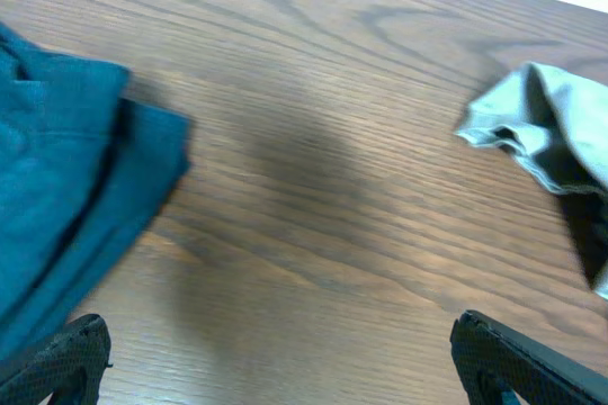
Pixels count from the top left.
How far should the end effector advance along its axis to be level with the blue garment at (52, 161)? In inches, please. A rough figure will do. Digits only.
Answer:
4
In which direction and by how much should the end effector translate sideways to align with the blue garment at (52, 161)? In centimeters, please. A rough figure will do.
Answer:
11 to the left
